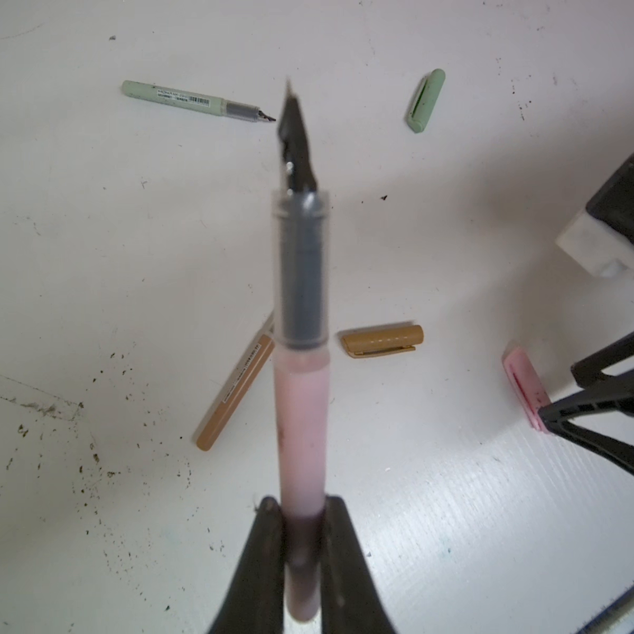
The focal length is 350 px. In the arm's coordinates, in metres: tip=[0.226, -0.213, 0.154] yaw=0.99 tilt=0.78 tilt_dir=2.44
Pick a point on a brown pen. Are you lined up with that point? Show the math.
Brown pen: at (236, 395)
Going straight down, the gripper lands at: (303, 515)
Gap right in the image ≈ -0.029 m
Gap up in the image ≈ 0.042 m
Image right, in the arm's axes = (cos(yaw), sin(yaw)) = (cos(0.99), sin(0.99)) = (0.549, 0.836)
Image up, in the arm's axes = (-sin(yaw), cos(yaw)) = (-0.836, 0.549)
Move = gap right × image right + gap up × image up = -0.029 × (0.549, 0.836) + 0.042 × (-0.836, 0.549) = (-0.051, -0.001) m
Goal = tip + move = (0.226, -0.213) + (-0.051, -0.001) = (0.175, -0.214) m
Length of the move = √((-0.051)² + (-0.001)²) = 0.051 m
Lined up (within 0.02 m)? 0.051 ≥ 0.02, so no
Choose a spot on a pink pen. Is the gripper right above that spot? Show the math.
Pink pen: at (300, 416)
Going straight down, the gripper lands at: (303, 515)
Gap right in the image ≈ -0.004 m
Gap up in the image ≈ 0.022 m
Image right, in the arm's axes = (cos(yaw), sin(yaw)) = (cos(0.99), sin(0.99)) = (0.549, 0.836)
Image up, in the arm's axes = (-sin(yaw), cos(yaw)) = (-0.836, 0.549)
Move = gap right × image right + gap up × image up = -0.004 × (0.549, 0.836) + 0.022 × (-0.836, 0.549) = (-0.021, 0.009) m
Goal = tip + move = (0.226, -0.213) + (-0.021, 0.009) = (0.205, -0.204) m
Length of the move = √((-0.021)² + 0.009²) = 0.023 m
Lined up (within 0.02 m)? 0.023 ≥ 0.02, so no
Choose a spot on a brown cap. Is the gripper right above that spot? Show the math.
Brown cap: at (382, 341)
Going straight down, the gripper lands at: (303, 515)
Gap right in the image ≈ 0.070 m
Gap up in the image ≈ 0.076 m
Image right, in the arm's axes = (cos(yaw), sin(yaw)) = (cos(0.99), sin(0.99)) = (0.549, 0.836)
Image up, in the arm's axes = (-sin(yaw), cos(yaw)) = (-0.836, 0.549)
Move = gap right × image right + gap up × image up = 0.070 × (0.549, 0.836) + 0.076 × (-0.836, 0.549) = (-0.025, 0.100) m
Goal = tip + move = (0.226, -0.213) + (-0.025, 0.100) = (0.201, -0.113) m
Length of the move = √((-0.025)² + 0.100²) = 0.103 m
Lined up (within 0.02 m)? 0.103 ≥ 0.02, so no
